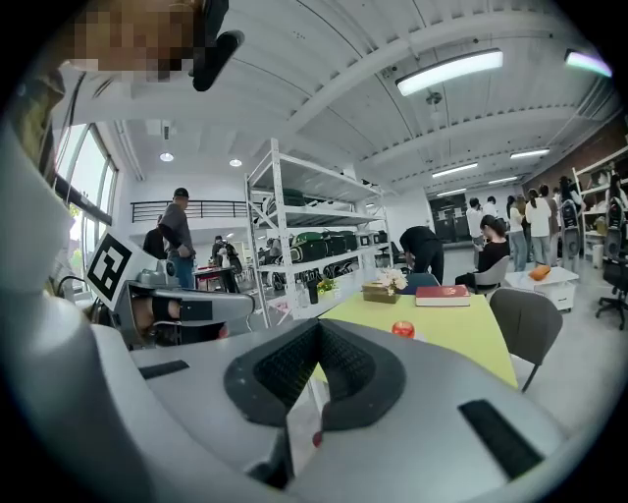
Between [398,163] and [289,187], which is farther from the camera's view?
[398,163]

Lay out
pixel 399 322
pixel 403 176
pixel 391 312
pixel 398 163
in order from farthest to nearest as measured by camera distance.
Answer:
1. pixel 403 176
2. pixel 398 163
3. pixel 391 312
4. pixel 399 322

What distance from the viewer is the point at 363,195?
2.259 meters

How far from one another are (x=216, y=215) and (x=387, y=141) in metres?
7.091

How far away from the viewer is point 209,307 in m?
0.120

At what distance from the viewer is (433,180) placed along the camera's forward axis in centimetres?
407.0

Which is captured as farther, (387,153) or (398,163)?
(398,163)

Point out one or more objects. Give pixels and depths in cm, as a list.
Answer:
- tissue box (380, 291): 79.3 cm
- red book (444, 293): 59.4 cm
- apple (403, 327): 41.1 cm

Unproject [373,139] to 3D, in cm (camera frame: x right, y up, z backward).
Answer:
(101.5, 196.1, -226.4)

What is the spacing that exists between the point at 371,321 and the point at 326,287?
65.6 cm

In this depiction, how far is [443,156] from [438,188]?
2.638 meters

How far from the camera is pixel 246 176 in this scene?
1.386 meters

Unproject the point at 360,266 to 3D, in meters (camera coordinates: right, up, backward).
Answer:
(0.824, -0.374, -2.768)

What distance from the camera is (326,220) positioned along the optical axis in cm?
173.4

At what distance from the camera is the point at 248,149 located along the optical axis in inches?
162.88

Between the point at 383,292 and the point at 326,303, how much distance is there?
21.99 inches

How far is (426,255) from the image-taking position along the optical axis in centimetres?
146.9

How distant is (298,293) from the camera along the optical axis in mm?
1118
